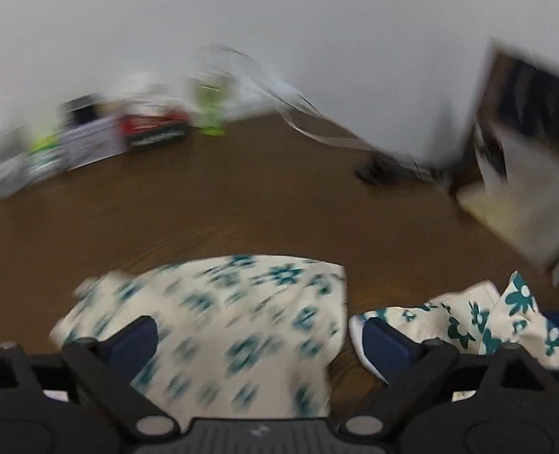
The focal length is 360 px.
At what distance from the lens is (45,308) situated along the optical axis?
0.283 m

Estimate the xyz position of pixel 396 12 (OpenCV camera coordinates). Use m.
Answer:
(0.279, -0.501, 0.696)

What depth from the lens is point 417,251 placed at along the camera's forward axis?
34.9 cm

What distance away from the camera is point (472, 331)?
0.864ft

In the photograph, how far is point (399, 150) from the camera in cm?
97.6

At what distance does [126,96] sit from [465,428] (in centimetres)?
57.5

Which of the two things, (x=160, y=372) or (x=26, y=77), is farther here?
(x=26, y=77)

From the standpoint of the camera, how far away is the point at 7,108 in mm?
426

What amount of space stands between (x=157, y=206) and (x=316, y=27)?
496 millimetres

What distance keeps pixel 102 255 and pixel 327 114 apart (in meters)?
0.600

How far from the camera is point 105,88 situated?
1.674 ft

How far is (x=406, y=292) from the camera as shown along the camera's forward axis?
307mm

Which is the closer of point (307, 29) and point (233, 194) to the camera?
point (233, 194)

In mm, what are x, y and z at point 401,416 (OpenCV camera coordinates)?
(25, 38, 63)

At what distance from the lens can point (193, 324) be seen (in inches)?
10.65

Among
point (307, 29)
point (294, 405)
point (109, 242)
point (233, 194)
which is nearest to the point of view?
point (294, 405)

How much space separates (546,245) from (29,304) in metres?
0.810

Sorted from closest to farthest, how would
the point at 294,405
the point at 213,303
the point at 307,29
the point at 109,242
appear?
1. the point at 294,405
2. the point at 213,303
3. the point at 109,242
4. the point at 307,29

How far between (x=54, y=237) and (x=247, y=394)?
296 millimetres

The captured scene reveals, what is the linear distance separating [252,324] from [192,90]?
17.81 inches

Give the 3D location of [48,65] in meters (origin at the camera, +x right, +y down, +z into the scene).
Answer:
(-0.359, -0.258, 0.434)

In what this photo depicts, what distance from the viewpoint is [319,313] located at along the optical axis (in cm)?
28.4

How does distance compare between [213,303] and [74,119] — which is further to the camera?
[74,119]
